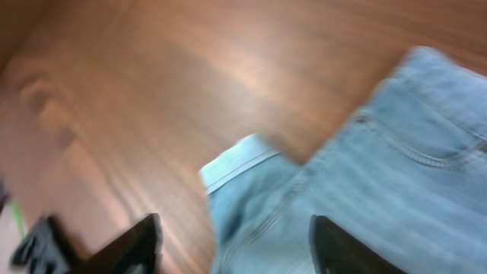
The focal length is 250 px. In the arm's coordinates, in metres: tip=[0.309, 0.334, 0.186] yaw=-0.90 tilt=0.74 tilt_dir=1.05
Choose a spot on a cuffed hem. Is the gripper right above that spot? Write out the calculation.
Cuffed hem: pixel (251, 151)
Going straight down, the gripper lands at: (298, 208)
Offset right in the picture ~ -0.047 m
Offset up in the picture ~ 0.064 m
Picture right, in the arm's axes = (cos(yaw), sin(yaw)) = (cos(-0.90), sin(-0.90)) = (0.622, -0.783)
Picture up, in the arm's axes = (-sin(yaw), cos(yaw)) = (0.783, 0.622)
Move = offset right * picture right + offset up * picture up = -0.047 * (0.622, -0.783) + 0.064 * (0.783, 0.622) = (0.021, 0.077) m
Target = tip + move = (0.309, 0.334) + (0.021, 0.077) = (0.330, 0.411) m
Distance to move = sqrt(0.021**2 + 0.077**2) = 0.080 m
Lined up (within 0.02 m)? 0.080 >= 0.02, so no
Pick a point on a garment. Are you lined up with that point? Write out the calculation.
Garment: pixel (393, 179)
Going straight down, the gripper lands at: (298, 208)
Offset right in the picture ~ 0.097 m
Offset up in the picture ~ 0.030 m
Picture right, in the arm's axes = (cos(yaw), sin(yaw)) = (cos(-0.90), sin(-0.90)) = (0.622, -0.783)
Picture up, in the arm's axes = (-sin(yaw), cos(yaw)) = (0.783, 0.622)
Move = offset right * picture right + offset up * picture up = 0.097 * (0.622, -0.783) + 0.030 * (0.783, 0.622) = (0.084, -0.057) m
Target = tip + move = (0.309, 0.334) + (0.084, -0.057) = (0.393, 0.277) m
Distance to move = sqrt(0.084**2 + (-0.057)**2) = 0.102 m
Lined up (within 0.02 m)? 0.102 >= 0.02, so no
